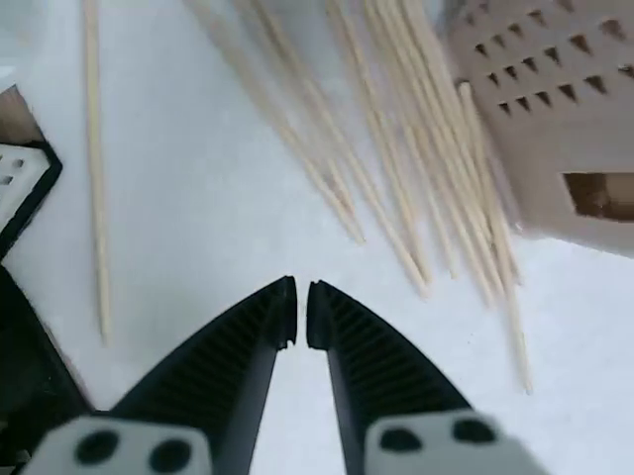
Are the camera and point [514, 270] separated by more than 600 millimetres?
nope
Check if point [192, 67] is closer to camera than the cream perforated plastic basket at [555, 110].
nope
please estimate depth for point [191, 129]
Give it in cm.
23.8 centimetres
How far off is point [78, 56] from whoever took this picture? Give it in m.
0.226 metres
